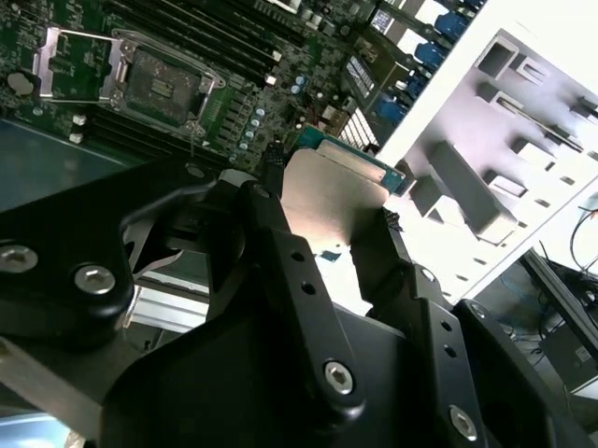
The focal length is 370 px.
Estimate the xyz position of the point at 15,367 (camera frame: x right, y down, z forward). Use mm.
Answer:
(-46, 24, 59)

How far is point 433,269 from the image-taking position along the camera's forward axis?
1.844 ft

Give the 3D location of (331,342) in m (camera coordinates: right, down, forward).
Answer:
(0.006, 0.022, 0.068)

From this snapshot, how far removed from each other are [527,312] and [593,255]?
546 millimetres

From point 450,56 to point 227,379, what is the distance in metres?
0.21

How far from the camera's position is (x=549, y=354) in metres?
2.02

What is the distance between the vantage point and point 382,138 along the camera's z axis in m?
0.26

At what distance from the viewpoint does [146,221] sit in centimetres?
8.6

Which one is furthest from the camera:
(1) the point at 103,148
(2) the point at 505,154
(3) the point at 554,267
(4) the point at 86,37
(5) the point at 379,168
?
(3) the point at 554,267

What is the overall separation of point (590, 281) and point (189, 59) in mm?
2182

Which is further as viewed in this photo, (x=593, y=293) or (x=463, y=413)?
(x=593, y=293)

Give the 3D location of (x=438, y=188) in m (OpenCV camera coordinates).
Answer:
(0.164, -0.040, 0.429)

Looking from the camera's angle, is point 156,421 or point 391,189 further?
point 391,189

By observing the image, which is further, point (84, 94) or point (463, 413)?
point (84, 94)

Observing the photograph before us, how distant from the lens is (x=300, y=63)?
342 mm

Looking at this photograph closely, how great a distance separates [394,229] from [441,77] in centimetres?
11.9

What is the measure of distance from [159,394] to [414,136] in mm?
217

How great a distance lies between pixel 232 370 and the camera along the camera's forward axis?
63mm

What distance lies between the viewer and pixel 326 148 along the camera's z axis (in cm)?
13.4

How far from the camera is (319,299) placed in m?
0.08

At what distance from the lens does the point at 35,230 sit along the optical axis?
6.5 centimetres

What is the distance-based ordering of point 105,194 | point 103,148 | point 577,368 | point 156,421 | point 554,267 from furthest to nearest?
point 577,368 > point 554,267 > point 103,148 > point 105,194 > point 156,421

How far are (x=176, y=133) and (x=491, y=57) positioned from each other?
313 mm
